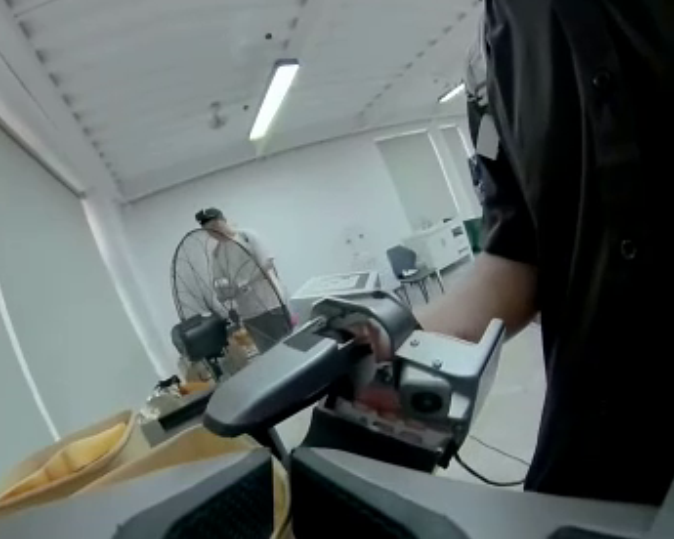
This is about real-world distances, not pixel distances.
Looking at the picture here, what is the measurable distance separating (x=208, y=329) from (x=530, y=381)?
1875mm

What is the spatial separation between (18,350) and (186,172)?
2.968 meters

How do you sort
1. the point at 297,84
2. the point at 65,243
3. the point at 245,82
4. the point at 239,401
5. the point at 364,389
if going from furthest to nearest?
the point at 297,84
the point at 245,82
the point at 65,243
the point at 364,389
the point at 239,401

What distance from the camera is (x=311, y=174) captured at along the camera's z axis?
155.56 inches

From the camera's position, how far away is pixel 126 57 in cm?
143.0

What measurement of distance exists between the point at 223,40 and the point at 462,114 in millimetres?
4554

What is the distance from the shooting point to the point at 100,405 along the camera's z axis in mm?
1106

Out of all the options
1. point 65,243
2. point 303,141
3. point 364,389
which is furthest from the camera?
point 303,141

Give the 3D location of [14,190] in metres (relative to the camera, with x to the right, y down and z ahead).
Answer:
(-1.571, -0.467, 0.936)

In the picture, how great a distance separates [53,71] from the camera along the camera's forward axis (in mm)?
1118

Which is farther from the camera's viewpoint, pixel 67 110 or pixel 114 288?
pixel 114 288

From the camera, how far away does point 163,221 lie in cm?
308.3

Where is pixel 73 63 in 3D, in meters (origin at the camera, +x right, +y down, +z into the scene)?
(-1.508, -1.343, 1.180)

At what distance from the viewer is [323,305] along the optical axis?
0.689 feet

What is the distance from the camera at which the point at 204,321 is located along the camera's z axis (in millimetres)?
1006

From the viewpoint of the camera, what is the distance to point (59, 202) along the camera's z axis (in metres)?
1.505

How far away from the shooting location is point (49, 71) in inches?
43.14

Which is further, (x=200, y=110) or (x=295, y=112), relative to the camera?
(x=295, y=112)

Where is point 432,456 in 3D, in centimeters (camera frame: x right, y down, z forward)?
(6.3, 11.2, 15.9)

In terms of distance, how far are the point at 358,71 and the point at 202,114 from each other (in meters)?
1.752

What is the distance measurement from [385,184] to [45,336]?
14.363ft

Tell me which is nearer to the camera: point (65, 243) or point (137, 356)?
point (65, 243)

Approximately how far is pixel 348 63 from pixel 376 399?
3.452 metres
